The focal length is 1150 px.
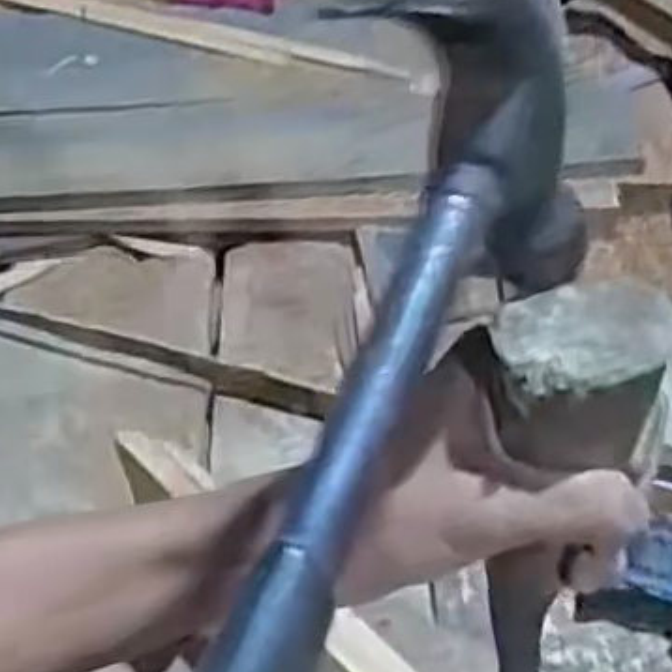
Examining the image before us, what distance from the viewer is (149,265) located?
100.1 cm

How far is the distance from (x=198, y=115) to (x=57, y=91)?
14.9cm

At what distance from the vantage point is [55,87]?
1.090 m

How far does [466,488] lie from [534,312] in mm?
54

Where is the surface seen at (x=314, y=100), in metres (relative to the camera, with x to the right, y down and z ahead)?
(-0.020, -0.204, 1.013)

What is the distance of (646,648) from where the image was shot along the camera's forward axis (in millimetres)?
726

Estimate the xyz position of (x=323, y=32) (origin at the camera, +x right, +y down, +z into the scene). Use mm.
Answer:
(-13, -284, 1098)

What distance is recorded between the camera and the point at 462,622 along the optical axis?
750 mm

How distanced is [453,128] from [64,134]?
0.833 metres

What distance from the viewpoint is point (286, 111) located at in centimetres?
101.7

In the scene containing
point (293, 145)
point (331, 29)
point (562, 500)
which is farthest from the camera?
point (331, 29)

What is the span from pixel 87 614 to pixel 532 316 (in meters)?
0.160

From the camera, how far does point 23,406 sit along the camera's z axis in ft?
2.846

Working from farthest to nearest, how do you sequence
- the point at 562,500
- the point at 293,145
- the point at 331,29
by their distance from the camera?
the point at 331,29 > the point at 293,145 > the point at 562,500

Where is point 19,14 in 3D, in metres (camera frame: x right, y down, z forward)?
(-0.321, -0.326, 1.153)

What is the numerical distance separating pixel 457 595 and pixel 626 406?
17.93 inches

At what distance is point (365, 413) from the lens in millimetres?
256

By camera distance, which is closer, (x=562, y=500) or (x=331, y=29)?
(x=562, y=500)

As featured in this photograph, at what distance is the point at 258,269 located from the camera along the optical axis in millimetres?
994

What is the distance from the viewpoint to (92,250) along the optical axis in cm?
100.1

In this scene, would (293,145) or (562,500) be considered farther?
(293,145)

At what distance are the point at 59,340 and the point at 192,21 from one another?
0.388m
